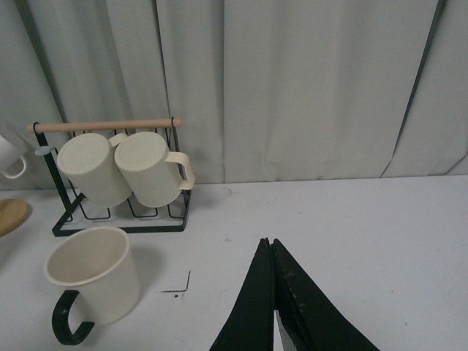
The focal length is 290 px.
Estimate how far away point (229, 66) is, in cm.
47.0
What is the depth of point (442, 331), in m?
0.34
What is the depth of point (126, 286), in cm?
34.6
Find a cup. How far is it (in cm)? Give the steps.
Pixel: (91, 265)
Opposite edges: (78, 232), (100, 325)
Size in pixels = √((100 - 78)² + (325 - 232)²) = 96 px
Actual size ≈ 11.5 cm
Distance = focal length × actual size / size in pixels = 290 × 11.5 / 96 = 34.7 cm
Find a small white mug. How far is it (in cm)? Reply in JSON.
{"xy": [85, 159], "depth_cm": 40.3}
